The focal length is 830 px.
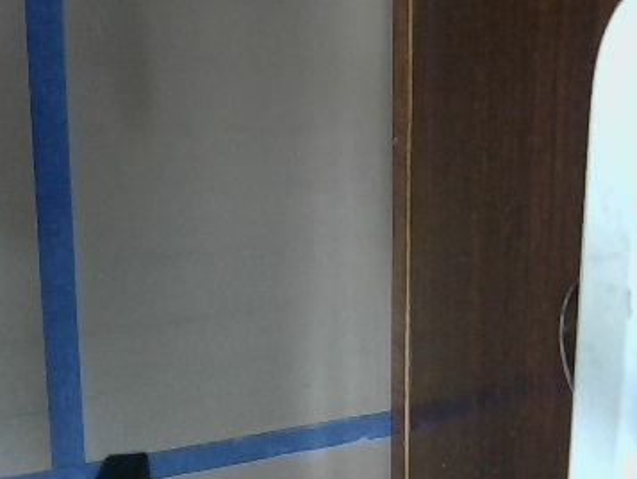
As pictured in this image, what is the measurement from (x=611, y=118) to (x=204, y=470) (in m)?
0.208

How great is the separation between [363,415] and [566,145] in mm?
146

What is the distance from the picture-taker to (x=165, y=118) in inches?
9.81

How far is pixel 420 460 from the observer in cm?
28.9

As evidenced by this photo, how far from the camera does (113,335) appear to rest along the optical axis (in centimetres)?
26.3

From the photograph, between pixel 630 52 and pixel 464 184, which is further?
pixel 464 184

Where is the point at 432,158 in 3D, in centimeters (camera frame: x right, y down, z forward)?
(3.5, -2.5, 25.3)

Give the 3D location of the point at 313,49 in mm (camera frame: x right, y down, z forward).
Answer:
(-2, -60, 259)

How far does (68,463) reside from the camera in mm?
269

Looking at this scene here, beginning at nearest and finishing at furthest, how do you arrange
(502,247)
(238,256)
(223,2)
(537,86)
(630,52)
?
(630,52) → (537,86) → (502,247) → (223,2) → (238,256)

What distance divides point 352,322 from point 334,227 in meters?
0.036

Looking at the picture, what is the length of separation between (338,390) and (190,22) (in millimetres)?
137

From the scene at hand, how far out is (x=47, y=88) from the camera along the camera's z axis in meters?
0.235

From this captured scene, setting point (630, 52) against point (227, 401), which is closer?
point (630, 52)

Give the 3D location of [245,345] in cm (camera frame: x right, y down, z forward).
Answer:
(-2.4, 3.5, 27.9)

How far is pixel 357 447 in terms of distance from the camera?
306mm

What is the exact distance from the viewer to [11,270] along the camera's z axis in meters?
0.246

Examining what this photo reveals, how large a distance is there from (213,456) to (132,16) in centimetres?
14.7

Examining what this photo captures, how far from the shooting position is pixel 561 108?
0.633 feet

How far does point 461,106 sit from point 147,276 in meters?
0.110

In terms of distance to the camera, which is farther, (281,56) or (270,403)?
(270,403)

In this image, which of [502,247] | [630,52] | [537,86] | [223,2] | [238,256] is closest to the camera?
[630,52]

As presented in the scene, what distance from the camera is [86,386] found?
0.867 ft
